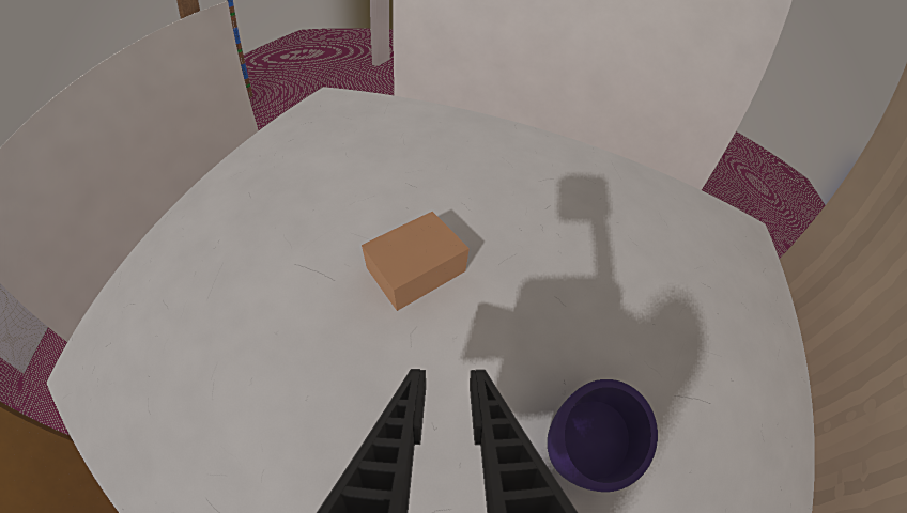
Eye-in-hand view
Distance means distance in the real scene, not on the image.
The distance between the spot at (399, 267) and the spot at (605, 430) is 6.4 in.
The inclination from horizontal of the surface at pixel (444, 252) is 0 degrees.
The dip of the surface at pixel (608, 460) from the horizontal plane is 0 degrees.
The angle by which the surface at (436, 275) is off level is 90 degrees.
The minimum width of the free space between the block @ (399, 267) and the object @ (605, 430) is 4.4 in.
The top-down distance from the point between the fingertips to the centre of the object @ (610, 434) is 3.6 in.
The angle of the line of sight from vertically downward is 39 degrees.
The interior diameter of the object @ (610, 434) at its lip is 2.2 in.
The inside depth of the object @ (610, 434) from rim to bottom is 0.8 in.
